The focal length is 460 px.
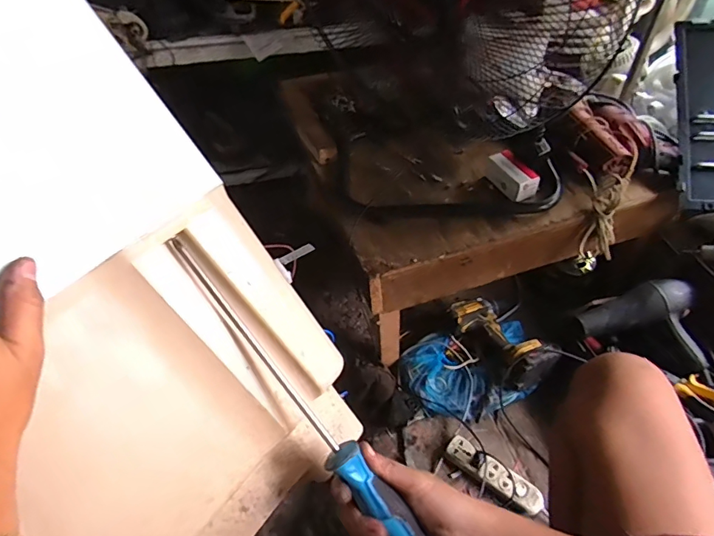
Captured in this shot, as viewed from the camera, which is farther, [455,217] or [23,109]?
[455,217]

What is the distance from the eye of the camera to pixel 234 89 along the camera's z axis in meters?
1.24

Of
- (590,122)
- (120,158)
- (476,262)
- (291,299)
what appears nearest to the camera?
(120,158)

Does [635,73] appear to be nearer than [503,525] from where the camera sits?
No

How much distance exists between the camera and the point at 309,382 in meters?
0.39

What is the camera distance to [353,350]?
0.94m

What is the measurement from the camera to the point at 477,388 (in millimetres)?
866

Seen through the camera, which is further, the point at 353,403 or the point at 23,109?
the point at 353,403

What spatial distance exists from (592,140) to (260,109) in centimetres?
83.8

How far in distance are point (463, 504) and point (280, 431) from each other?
159mm

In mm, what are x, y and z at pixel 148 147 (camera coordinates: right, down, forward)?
(-146, -84, 343)

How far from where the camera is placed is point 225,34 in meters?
1.06

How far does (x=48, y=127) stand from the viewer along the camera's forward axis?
30.8cm

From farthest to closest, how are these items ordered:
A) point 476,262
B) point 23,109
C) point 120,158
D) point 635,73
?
point 635,73
point 476,262
point 120,158
point 23,109

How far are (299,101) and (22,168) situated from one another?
74.4 centimetres

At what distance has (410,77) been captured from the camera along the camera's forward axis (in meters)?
0.90

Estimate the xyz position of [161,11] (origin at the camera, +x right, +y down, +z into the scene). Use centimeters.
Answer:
(-40.9, -54.1, 103.4)

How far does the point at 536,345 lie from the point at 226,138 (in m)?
0.95

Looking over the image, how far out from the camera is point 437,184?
2.787 ft

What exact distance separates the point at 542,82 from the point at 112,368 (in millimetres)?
858

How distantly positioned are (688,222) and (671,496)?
648 mm

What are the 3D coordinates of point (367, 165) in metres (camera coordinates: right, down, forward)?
(0.023, -0.193, 0.888)

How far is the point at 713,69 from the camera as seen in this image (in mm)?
795
